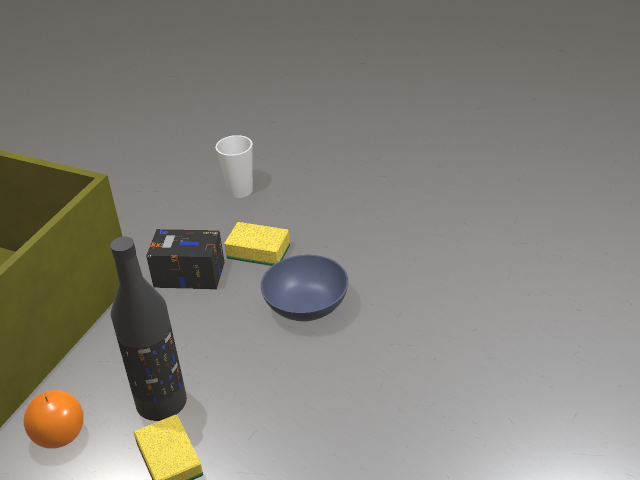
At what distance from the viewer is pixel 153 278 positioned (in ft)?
5.212

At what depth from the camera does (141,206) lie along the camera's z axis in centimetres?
179.0

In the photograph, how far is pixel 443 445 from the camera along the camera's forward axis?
4.275 ft

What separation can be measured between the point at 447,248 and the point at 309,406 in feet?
1.379

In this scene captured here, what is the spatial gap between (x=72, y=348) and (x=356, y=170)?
65.3 centimetres

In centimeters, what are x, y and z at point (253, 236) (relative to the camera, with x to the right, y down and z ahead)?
(-11.6, -0.6, 163.8)

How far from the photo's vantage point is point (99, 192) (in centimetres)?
147.6

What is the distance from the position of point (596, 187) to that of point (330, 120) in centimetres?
56.9

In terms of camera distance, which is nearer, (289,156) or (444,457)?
(444,457)

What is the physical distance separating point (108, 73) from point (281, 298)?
93.4 cm

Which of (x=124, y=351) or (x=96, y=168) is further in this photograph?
(x=96, y=168)

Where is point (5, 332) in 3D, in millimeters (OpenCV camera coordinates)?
(-448, 132, 1342)

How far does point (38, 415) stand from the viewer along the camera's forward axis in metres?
1.299

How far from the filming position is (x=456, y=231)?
1671 millimetres

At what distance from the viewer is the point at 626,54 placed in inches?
83.94

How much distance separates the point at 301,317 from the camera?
4.816ft

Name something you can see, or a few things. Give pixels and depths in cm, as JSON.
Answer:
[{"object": "cup", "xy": [236, 164], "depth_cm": 173.4}, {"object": "bottle", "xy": [145, 339], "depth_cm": 126.9}]

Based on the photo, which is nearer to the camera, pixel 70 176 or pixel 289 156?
pixel 70 176
